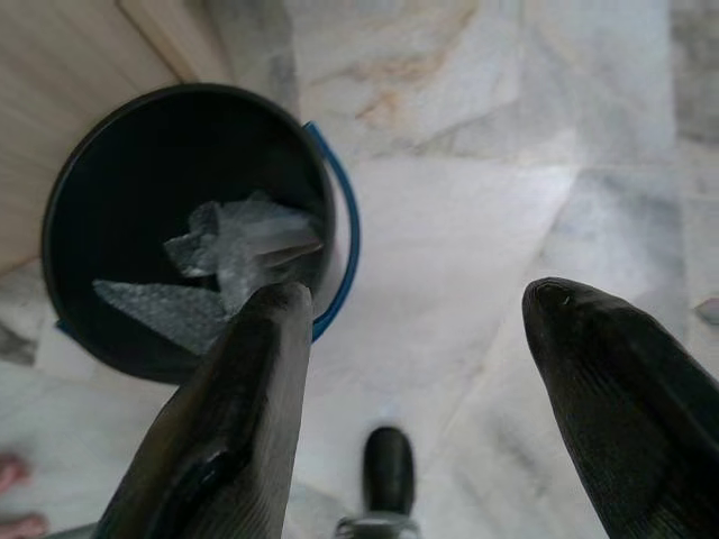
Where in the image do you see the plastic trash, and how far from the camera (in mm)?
(242,238), 605 mm

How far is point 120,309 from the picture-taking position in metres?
0.46

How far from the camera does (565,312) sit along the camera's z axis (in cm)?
8.1

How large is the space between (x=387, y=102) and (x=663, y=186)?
42.5cm

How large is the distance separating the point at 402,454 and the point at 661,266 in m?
0.44

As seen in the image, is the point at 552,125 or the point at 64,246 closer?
the point at 64,246

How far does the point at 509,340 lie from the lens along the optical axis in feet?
2.08

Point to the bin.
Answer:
[136,152]

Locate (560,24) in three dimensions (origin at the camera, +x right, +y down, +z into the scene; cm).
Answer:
(31.7, -38.7, 70.8)

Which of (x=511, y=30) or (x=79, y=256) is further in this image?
(x=511, y=30)

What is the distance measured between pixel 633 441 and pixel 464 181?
647 mm

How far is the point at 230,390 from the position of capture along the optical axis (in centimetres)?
6.1

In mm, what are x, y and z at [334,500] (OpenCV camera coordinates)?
(-34, 318, 624)

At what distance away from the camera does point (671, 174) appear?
25.58 inches

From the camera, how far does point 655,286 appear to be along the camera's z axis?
628 mm

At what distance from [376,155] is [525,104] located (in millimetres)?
240

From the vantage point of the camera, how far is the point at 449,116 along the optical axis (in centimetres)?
70.0

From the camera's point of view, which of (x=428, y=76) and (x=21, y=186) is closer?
(x=21, y=186)

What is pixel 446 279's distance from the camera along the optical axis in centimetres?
65.7
